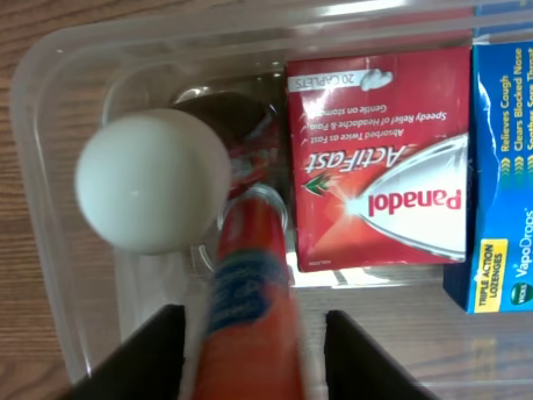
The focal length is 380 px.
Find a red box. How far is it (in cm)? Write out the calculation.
Position in the image: (379, 105)
Opposite edges: (378, 56), (390, 263)
Size in pixels = sqrt((390 - 378)^2 + (263 - 56)^2) = 207 px
True size ≈ 8.4 cm
Distance = focal length * true size / size in pixels = 380 * 8.4 / 207 = 15.4 cm
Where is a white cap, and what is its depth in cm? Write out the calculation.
Position in the image: (153, 162)
Opposite edges: (76, 181), (230, 181)
Size in pixels = 230 - 76 = 154 px
True size ≈ 3.1 cm
Distance = focal length * true size / size in pixels = 380 * 3.1 / 154 = 7.6 cm
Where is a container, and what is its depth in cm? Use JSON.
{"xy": [107, 69], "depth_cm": 18.1}
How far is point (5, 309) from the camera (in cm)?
21.8
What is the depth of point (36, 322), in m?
0.219
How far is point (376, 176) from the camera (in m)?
0.152
